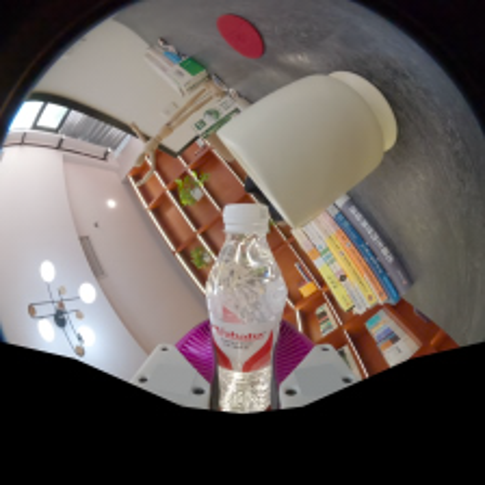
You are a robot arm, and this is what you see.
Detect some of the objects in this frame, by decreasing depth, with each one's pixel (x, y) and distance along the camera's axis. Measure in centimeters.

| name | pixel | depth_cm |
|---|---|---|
| wooden bookshelf | [182, 230] | 267.9 |
| green potted plant | [200, 256] | 250.3 |
| green potted plant | [189, 187] | 236.1 |
| book | [328, 323] | 183.4 |
| book | [345, 354] | 125.6 |
| book | [310, 230] | 33.6 |
| book | [338, 291] | 31.4 |
| book | [360, 289] | 26.5 |
| book | [360, 265] | 25.6 |
| book | [392, 295] | 20.6 |
| book | [392, 267] | 20.0 |

